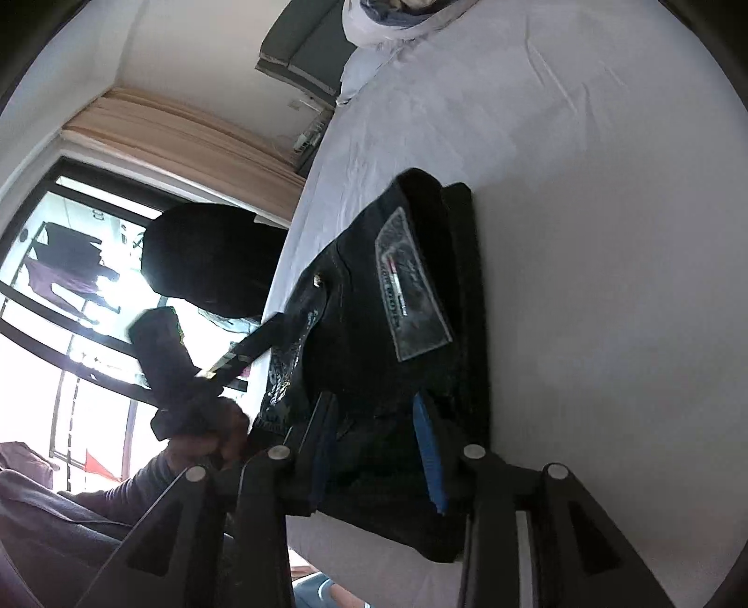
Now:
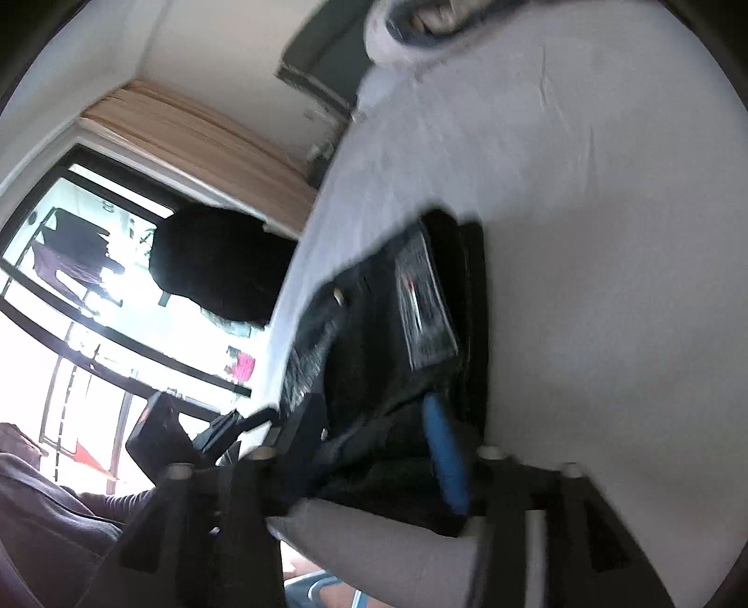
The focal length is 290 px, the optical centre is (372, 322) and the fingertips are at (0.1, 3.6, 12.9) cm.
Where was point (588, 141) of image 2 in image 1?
[583, 100]
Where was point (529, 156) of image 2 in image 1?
[518, 121]
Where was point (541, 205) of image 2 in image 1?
[534, 169]
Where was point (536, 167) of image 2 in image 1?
[526, 131]
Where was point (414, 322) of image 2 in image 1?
[397, 305]
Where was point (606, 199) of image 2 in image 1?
[606, 159]
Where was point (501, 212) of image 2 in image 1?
[490, 179]
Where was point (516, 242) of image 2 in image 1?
[508, 211]
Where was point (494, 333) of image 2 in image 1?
[489, 321]
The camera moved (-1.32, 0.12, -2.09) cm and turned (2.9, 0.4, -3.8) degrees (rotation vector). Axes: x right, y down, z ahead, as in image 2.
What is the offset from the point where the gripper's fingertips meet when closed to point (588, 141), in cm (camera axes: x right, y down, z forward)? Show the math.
In image 1: (583, 100)
Lens distortion: too large to triangulate
Depth ≈ 15.2 cm
Right of the camera ≈ 17.7 cm
Down from the camera ≈ -14.8 cm
From the fingertips = (right, down, depth) - fingertips = (17.7, -14.8, 15.2) - (0.1, 3.6, 12.9) = (17.6, -18.4, 2.3) cm
Would the fingertips close on that exact spot? no
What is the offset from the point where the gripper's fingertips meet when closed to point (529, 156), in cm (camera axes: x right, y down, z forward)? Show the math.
In image 1: (518, 121)
Lens distortion: too large to triangulate
Depth ≈ 20.7 cm
Right of the camera ≈ 14.5 cm
Down from the camera ≈ -15.3 cm
From the fingertips = (right, down, depth) - fingertips = (14.5, -15.3, 20.7) - (0.1, 3.6, 12.9) = (14.4, -18.9, 7.8) cm
Would the fingertips close on that exact spot? no
